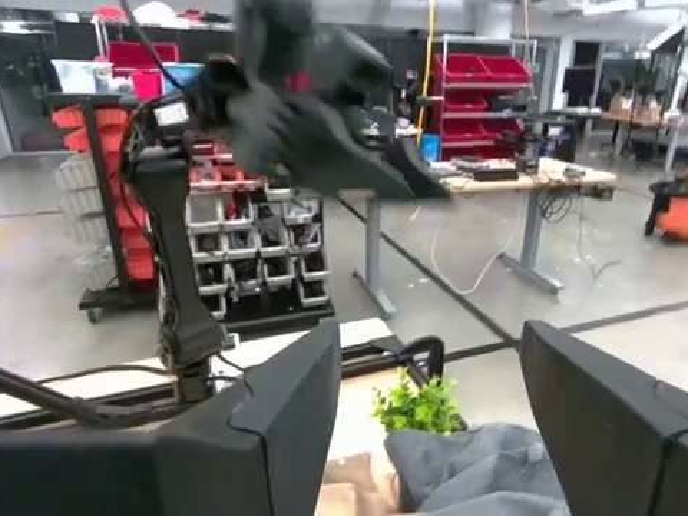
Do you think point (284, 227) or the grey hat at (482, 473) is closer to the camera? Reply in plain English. In this photo, of point (284, 227) and the grey hat at (482, 473), the one closer to the camera is the grey hat at (482, 473).
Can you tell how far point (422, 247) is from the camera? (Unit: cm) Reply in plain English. The estimated depth of point (422, 247) from the camera is 376.8 cm.
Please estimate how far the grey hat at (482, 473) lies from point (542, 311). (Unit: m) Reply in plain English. In the real scene, the grey hat at (482, 473) and point (542, 311) are separated by 2.620 m, point to point.
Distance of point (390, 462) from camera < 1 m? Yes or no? Yes
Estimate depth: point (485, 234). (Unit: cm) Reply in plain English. The z-distance from the camera to point (485, 234) is 403.3 cm.
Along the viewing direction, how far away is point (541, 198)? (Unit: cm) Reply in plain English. In this image, the depth of point (541, 198) is roughly 297.1 cm.
